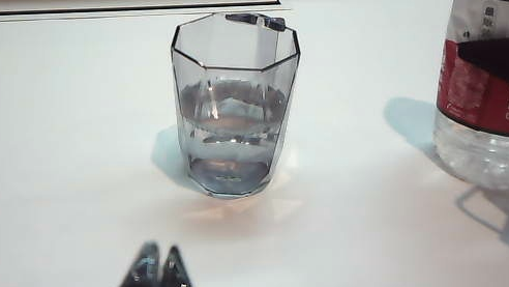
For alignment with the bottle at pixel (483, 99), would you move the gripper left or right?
Right.
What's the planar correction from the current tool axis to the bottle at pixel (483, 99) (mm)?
Right 181 mm, down 79 mm.
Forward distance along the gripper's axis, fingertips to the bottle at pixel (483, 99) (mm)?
About 191 mm.
